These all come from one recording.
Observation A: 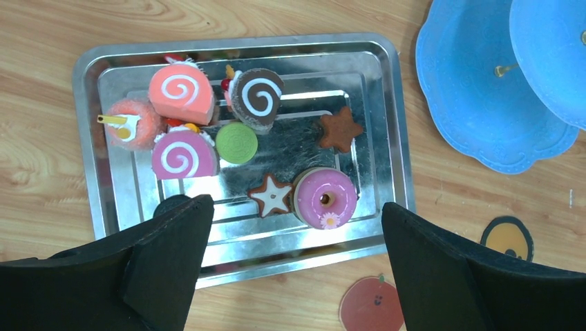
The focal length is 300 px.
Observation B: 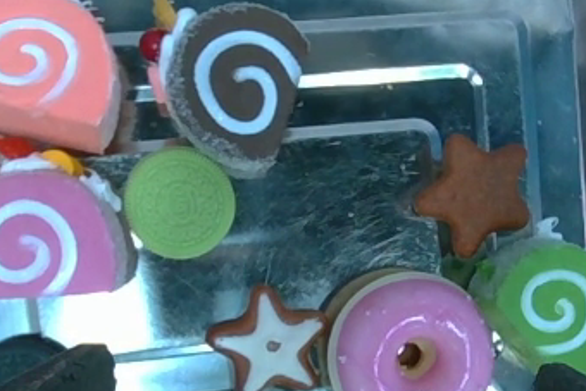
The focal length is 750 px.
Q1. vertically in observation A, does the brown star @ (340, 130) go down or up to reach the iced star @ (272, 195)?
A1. down

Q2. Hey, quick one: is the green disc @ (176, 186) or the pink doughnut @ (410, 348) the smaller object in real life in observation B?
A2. green disc

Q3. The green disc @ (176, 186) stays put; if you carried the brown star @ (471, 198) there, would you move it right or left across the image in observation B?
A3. left

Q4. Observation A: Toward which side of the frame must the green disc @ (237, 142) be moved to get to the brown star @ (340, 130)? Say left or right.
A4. right

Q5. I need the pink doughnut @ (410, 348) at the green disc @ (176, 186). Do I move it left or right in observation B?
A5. left

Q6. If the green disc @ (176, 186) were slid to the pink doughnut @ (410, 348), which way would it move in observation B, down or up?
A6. down

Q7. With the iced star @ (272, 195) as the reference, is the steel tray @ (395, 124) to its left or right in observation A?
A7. right

